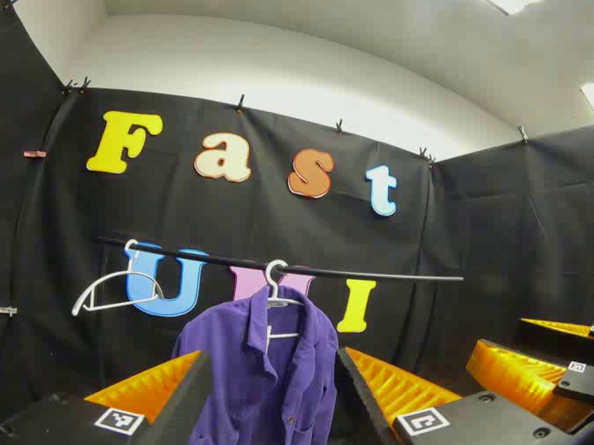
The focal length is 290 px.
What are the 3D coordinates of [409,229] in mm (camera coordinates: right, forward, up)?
(573, 1354, -38)

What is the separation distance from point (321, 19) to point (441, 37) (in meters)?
0.989

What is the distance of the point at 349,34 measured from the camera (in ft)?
6.031

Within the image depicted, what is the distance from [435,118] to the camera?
2.048 m

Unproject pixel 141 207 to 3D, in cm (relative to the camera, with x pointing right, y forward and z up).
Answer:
(-59.8, 97.4, 6.8)

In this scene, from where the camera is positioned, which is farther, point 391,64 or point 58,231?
point 391,64

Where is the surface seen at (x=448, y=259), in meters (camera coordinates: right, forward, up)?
(0.704, 1.166, -0.191)

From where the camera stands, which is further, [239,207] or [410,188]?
[410,188]

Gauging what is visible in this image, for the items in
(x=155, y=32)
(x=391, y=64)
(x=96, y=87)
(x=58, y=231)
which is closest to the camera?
(x=58, y=231)

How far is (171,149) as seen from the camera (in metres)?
1.051

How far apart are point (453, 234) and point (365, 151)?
63.1cm

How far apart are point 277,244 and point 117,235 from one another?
25.29 inches

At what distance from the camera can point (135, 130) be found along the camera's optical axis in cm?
100.7

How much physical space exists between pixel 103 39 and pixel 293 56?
61.29 inches

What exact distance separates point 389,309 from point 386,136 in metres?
1.042

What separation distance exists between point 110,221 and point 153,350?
0.601 m

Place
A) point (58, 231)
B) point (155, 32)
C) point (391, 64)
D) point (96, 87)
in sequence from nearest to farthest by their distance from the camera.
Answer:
point (58, 231) → point (96, 87) → point (155, 32) → point (391, 64)

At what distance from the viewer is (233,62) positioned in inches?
64.94

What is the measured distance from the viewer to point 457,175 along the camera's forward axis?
1247mm

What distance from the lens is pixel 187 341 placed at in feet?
1.528

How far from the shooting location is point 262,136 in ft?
3.940

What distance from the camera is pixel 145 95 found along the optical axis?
1.050m
